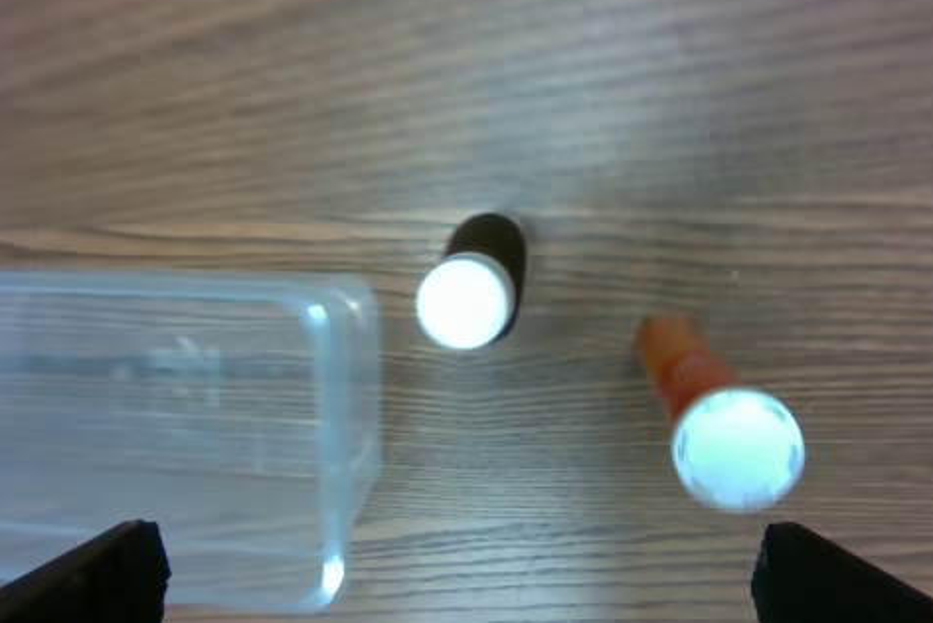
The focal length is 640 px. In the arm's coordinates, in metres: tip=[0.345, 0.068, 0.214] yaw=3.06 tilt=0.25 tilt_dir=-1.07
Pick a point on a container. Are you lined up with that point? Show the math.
Container: pixel (107, 398)
Spot straight below the gripper: (519, 296)
Error right in the picture ~ -0.233 m
Error up in the picture ~ -0.068 m
Picture right, in the arm's axes = (cos(yaw), sin(yaw)) = (cos(3.06), sin(3.06)) = (-0.997, 0.082)
Picture up, in the arm's axes = (-sin(yaw), cos(yaw)) = (-0.082, -0.997)
Move = error right * picture right + error up * picture up = -0.233 * (-0.997, 0.082) + (-0.068) * (-0.082, -0.997) = (0.238, 0.049) m
Target = tip + move = (0.345, 0.068) + (0.238, 0.049) = (0.583, 0.117) m
Distance to move = sqrt(0.238**2 + 0.049**2) = 0.243 m
Lined up (within 0.02 m)? 0.243 >= 0.02, so no
